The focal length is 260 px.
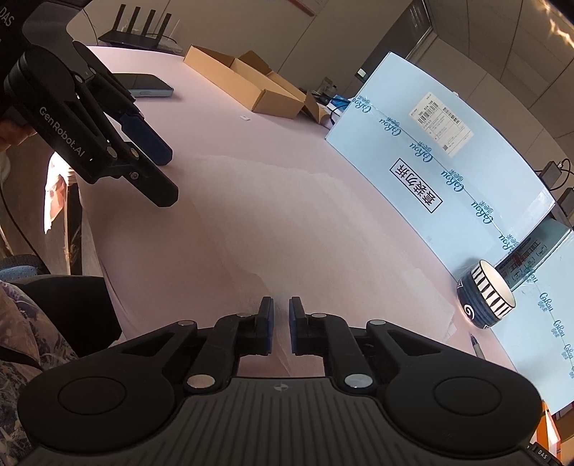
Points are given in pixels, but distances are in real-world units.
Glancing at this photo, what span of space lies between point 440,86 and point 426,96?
4.0cm

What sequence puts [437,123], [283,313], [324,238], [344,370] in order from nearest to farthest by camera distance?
1. [344,370]
2. [283,313]
3. [324,238]
4. [437,123]

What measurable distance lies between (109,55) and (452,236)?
76.4cm

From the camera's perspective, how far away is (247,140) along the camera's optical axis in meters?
0.35

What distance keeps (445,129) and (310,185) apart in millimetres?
328

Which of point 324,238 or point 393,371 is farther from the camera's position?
point 324,238

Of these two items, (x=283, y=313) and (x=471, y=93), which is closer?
(x=283, y=313)

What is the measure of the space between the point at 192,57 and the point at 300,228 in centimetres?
51.5

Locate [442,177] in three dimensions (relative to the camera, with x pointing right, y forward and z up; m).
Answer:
(0.324, 0.447, 0.123)

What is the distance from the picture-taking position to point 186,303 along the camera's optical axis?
0.15m

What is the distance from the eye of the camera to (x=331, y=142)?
1.947 feet

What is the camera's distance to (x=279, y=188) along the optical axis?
0.999ft

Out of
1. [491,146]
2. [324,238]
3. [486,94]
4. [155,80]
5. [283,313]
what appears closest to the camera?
[283,313]

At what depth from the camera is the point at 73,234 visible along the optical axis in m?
0.48

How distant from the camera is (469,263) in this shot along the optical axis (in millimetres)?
433

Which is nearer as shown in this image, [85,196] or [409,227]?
[85,196]

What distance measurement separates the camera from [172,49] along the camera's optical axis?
3.552 ft

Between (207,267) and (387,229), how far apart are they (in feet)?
1.08

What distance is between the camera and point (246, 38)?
1.52 metres

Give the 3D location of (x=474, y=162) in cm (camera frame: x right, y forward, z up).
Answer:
(37.6, 39.7, 14.9)

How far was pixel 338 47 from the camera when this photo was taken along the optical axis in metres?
2.12

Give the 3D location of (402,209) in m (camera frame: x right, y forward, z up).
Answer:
(0.259, 0.517, 0.063)

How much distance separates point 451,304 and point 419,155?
29.8 cm
